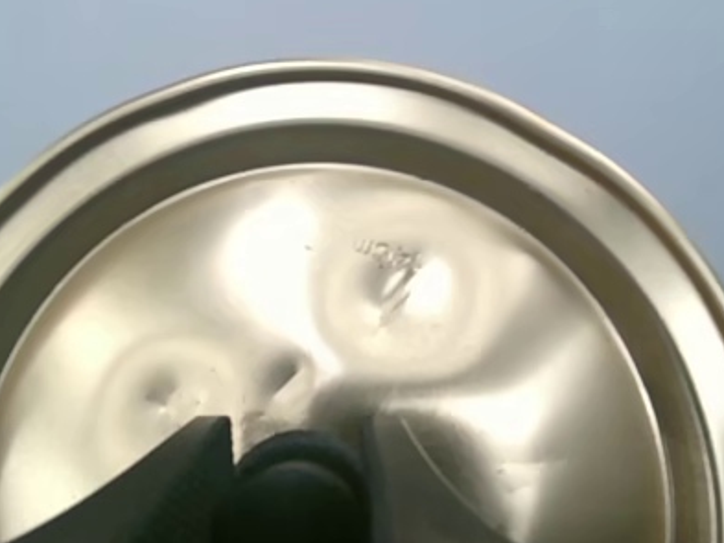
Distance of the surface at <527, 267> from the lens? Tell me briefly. The scene depth at the surface at <527, 267> is 14.3 cm.
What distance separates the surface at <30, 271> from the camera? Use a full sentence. The range from the camera to the surface at <30, 271> is 14.6 cm.
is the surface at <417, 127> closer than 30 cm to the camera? Yes
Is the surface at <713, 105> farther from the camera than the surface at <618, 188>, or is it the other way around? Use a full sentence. Of the two, the surface at <713, 105> and the surface at <618, 188>, the farther is the surface at <713, 105>.
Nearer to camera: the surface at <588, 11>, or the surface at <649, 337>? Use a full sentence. The surface at <588, 11> and the surface at <649, 337> differ in depth, and the closer of them is the surface at <649, 337>.
